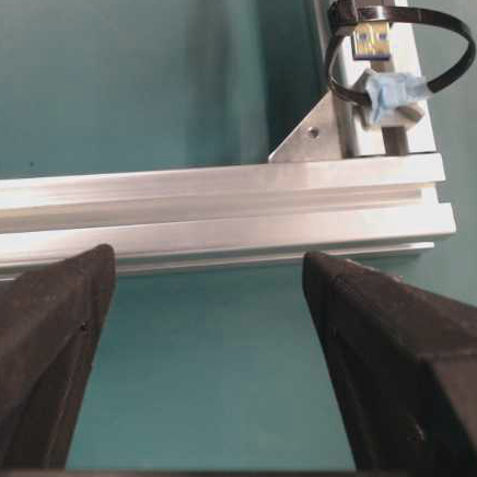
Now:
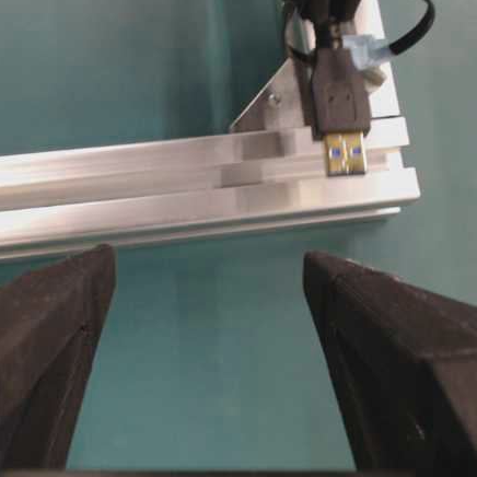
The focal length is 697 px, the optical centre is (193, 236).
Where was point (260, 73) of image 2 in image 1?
[295, 107]
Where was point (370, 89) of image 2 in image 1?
[407, 124]
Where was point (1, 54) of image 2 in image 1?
[37, 79]
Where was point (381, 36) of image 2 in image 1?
[418, 74]
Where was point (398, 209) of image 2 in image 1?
[433, 244]
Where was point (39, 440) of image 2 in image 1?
on the gripper
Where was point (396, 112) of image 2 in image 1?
[432, 148]
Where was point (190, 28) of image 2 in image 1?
[226, 61]
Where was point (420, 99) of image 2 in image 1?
[457, 138]
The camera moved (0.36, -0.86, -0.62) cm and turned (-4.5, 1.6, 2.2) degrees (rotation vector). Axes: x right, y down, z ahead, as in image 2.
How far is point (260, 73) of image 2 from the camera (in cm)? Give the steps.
Match in image 1: (295, 107)
Lens distortion: small
With the camera's turn undone = (295, 107) rotated by (4.5, -1.6, -2.2) degrees = (271, 46)
Shift in y = 46 − 73 = -27 px
Pixels from centre = 46 − 236 = -190 px
Depth = (focal length × move down − pixels from centre × move ahead) / shift = (697 × (-0.86) − (-190) × (-0.62)) / (-27) = (-599.42 − 117.8) / (-27) = -717.22 / (-27) = 26.6 cm
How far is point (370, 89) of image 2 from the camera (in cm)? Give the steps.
Match in image 1: (407, 124)
Lens distortion: small
With the camera's turn undone = (407, 124) rotated by (4.5, -1.6, -2.2) degrees = (384, 60)
Shift in y = 60 − 89 = -29 px
Pixels from centre = 60 − 236 = -176 px
Depth = (focal length × move down − pixels from centre × move ahead) / shift = (697 × (-0.86) − (-176) × (-0.62)) / (-29) = (-599.42 − 109.12) / (-29) = -708.54 / (-29) = 24.4 cm
